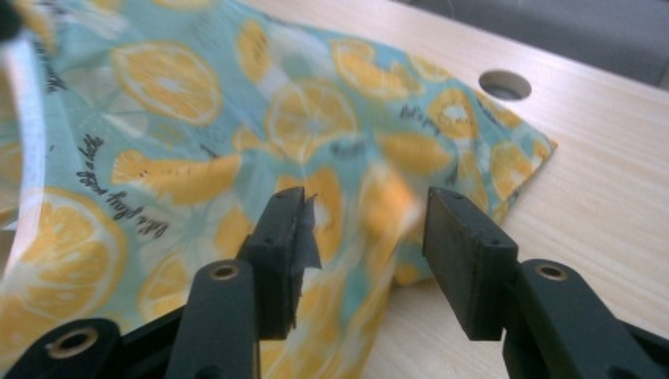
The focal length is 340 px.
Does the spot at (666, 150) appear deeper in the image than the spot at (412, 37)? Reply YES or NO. NO
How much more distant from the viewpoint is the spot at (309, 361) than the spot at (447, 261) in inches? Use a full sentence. The spot at (309, 361) is more remote from the camera than the spot at (447, 261) by 3.8 inches.
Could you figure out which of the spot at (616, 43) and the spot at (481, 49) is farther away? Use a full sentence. Of the spot at (616, 43) and the spot at (481, 49), the one sitting further away is the spot at (616, 43).
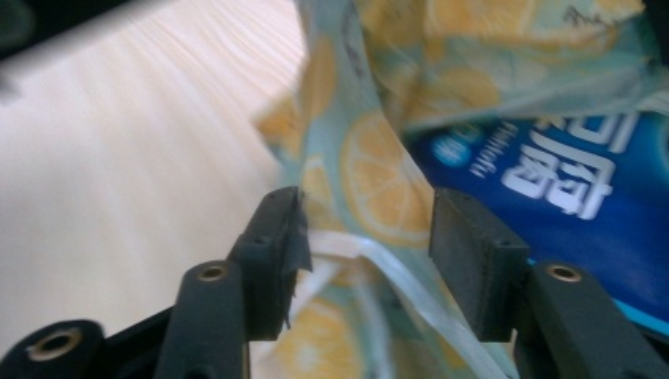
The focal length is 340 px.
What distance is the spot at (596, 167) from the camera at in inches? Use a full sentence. In this image, the depth of the spot at (596, 167) is roughly 5.8 inches.
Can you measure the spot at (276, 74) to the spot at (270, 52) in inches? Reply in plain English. Straight-line distance, the spot at (276, 74) to the spot at (270, 52): 1.3 inches.
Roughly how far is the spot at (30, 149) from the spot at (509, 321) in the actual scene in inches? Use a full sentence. Taking depth into account, the spot at (30, 149) and the spot at (509, 321) are 15.8 inches apart.
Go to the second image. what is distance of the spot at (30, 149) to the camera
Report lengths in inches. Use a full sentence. The range from the camera to the spot at (30, 149) is 12.3 inches.
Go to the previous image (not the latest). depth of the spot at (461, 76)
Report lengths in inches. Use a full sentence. From where the picture was taken, the spot at (461, 76) is about 13.6 inches away.
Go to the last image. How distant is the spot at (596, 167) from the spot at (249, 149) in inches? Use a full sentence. The distance separating the spot at (249, 149) and the spot at (596, 167) is roughly 8.3 inches.
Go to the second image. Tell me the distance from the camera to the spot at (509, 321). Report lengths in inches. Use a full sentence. The spot at (509, 321) has a depth from the camera of 2.8 inches.
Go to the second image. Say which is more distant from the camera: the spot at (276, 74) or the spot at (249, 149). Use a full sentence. Comparing the spot at (276, 74) with the spot at (249, 149), the object at greater depth is the spot at (276, 74).
